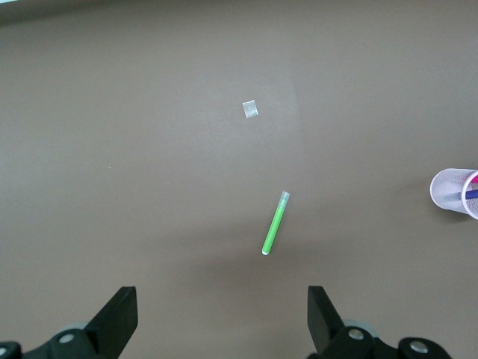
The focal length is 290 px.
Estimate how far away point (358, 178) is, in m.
0.565
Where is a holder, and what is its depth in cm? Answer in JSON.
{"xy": [455, 192], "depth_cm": 50.1}
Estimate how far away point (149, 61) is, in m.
0.548
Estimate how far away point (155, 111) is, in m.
0.559
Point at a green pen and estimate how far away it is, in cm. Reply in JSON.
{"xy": [274, 232], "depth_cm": 57.2}
